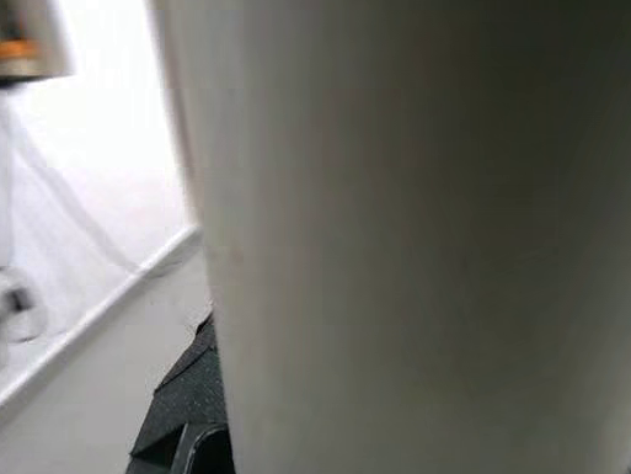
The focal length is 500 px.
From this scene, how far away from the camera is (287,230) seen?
0.046 m

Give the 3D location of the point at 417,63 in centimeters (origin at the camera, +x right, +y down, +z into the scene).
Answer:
(0.8, -1.3, 3.8)

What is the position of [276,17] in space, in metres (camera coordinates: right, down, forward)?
(-0.003, -0.017, 0.039)

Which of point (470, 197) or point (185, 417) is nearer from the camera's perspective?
point (470, 197)

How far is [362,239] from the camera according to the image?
0.044 metres

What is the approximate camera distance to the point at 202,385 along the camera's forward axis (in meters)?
0.072

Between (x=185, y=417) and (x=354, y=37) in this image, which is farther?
(x=185, y=417)

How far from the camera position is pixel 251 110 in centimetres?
4.3

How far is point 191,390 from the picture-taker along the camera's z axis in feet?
0.234

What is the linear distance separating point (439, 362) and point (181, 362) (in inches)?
1.79

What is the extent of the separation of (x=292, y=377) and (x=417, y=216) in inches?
0.90

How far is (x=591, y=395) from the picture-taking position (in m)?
0.052

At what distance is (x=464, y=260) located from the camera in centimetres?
4.3

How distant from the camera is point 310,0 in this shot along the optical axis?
0.123 ft

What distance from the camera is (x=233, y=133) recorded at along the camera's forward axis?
0.146 ft

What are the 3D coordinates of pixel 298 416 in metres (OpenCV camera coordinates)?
(-0.002, 0.020, 0.056)

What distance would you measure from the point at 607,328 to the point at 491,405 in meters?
0.014

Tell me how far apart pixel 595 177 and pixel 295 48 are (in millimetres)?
27

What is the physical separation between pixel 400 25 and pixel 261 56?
1.1 centimetres

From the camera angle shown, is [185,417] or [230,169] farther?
[185,417]
